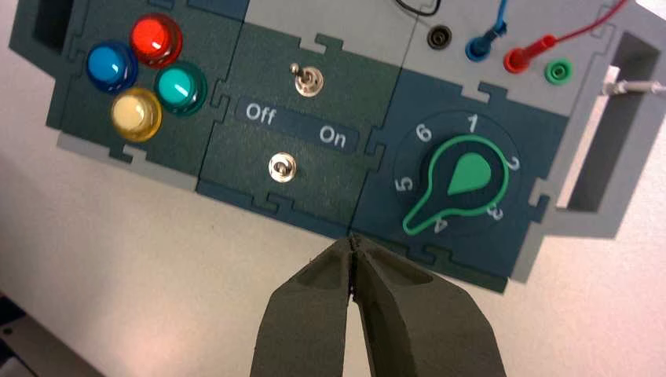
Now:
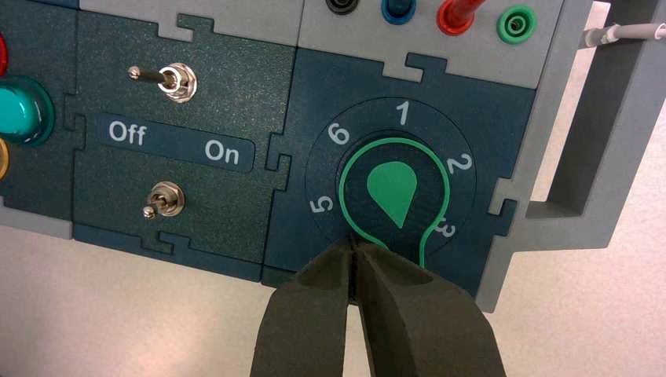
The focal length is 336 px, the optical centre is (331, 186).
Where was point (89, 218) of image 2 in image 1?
[213, 176]
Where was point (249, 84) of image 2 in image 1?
[362, 89]
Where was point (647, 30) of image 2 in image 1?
[646, 86]
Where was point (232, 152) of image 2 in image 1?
[341, 138]
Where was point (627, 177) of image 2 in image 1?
[630, 188]
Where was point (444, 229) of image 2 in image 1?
[494, 212]
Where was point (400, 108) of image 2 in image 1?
[470, 120]
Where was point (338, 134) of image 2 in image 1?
[423, 133]
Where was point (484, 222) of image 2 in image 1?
[524, 210]
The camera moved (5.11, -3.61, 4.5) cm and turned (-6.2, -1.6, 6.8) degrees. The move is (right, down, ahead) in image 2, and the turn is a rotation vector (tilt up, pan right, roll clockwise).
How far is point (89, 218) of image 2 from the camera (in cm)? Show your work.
Match in image 1: (213, 176)
Lens distortion: small
With the camera's turn undone = (213, 176) rotated by (6.2, 1.6, -6.8) degrees = (220, 153)
Parallax in x = 220 - 89 = 131 px
Pixels from centre = 220 - 331 = -111 px
Depth = (focal length * move right - pixels from centre * move ahead) / parallax = (336 * 5.11 - (-111) * 4.5) / 131 = (1716.96 - (-499.5)) / 131 = 2216.46 / 131 = 16.9 cm
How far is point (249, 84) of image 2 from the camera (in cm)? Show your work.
Match in image 1: (362, 89)
Lens distortion: small
With the camera's turn undone = (362, 89) rotated by (6.2, 1.6, -6.8) degrees = (358, 44)
Parallax in x = 358 - 249 = 109 px
Pixels from centre = 358 - 331 = 27 px
Depth = (focal length * move right - pixels from centre * move ahead) / parallax = (336 * 5.11 - 27 * 4.5) / 109 = (1716.96 - 121.5) / 109 = 1595.46 / 109 = 14.6 cm
